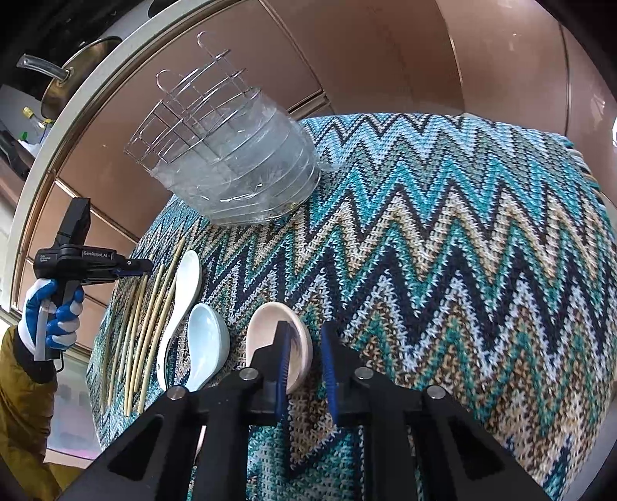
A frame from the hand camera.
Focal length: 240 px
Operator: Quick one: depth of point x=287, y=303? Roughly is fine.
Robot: 15 cm
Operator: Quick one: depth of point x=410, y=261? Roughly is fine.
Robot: 13 cm
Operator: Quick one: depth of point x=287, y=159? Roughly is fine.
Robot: 16 cm
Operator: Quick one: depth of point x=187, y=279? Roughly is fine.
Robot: 20 cm
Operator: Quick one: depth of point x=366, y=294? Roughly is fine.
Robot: 13 cm
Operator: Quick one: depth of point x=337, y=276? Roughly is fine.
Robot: 14 cm
